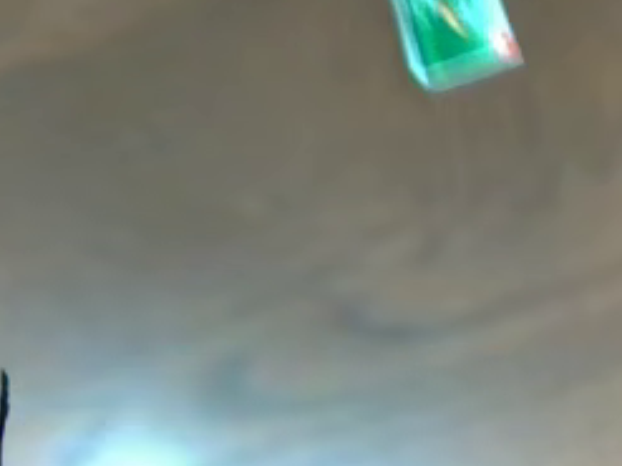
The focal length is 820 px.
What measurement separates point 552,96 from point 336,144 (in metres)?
0.122

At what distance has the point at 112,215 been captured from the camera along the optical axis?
430mm

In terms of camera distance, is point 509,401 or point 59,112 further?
point 509,401

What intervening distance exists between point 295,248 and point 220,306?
0.050 metres

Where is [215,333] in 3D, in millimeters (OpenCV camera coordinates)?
(-50, 52, 439)

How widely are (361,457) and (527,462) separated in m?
0.092

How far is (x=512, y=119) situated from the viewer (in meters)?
0.439

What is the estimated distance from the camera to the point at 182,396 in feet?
1.448

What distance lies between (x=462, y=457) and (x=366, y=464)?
0.171ft

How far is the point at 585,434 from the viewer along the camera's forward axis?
1.499ft

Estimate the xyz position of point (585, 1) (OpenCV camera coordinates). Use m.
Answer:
(0.152, -0.128, 0.436)

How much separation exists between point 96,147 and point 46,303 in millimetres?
85

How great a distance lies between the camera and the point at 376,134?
1.427 feet

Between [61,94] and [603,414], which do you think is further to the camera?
[603,414]

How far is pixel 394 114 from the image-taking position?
43.4 centimetres

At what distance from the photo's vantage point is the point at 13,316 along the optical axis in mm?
432

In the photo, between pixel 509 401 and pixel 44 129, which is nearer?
pixel 44 129

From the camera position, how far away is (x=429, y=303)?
1.459 feet

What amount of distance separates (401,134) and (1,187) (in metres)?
0.210

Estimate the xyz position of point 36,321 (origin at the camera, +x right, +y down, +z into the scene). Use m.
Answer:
(-0.141, 0.044, 0.433)

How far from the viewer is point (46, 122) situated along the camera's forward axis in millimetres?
424
